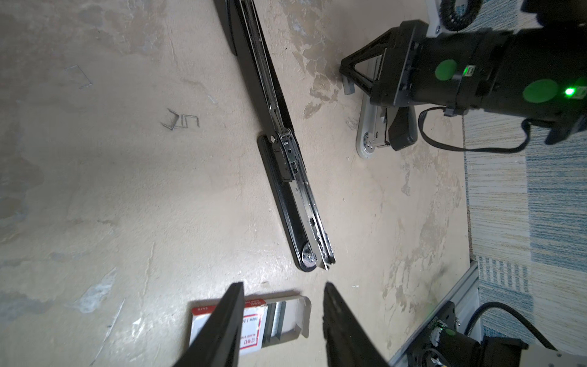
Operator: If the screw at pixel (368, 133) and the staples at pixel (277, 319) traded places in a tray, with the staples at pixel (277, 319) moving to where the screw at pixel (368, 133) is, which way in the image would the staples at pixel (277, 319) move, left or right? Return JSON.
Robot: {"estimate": "right"}
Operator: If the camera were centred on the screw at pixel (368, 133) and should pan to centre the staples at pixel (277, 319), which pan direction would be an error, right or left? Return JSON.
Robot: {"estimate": "right"}
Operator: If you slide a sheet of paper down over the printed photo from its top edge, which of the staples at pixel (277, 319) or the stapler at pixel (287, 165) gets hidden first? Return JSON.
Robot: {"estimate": "the stapler"}
